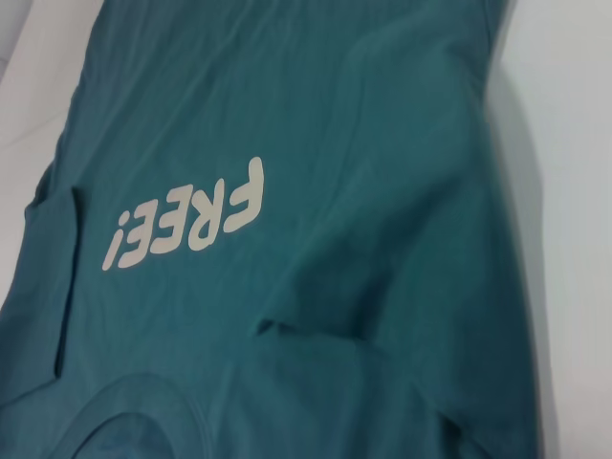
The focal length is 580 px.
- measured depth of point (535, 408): 21.4 cm
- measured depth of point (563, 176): 24.0 cm
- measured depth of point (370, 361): 25.3 cm
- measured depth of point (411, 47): 31.0 cm
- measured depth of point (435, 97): 27.9 cm
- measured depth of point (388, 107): 30.5 cm
